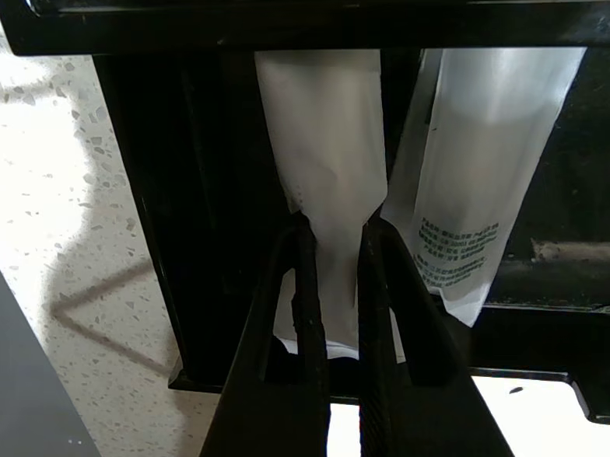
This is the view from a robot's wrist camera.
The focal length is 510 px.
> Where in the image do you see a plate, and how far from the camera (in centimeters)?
not in the image
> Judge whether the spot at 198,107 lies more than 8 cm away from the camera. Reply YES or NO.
YES
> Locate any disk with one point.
not in view
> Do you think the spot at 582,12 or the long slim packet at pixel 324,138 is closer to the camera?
the spot at 582,12
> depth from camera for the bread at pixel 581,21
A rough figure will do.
no bread in this image
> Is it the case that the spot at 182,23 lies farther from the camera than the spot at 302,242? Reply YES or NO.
NO
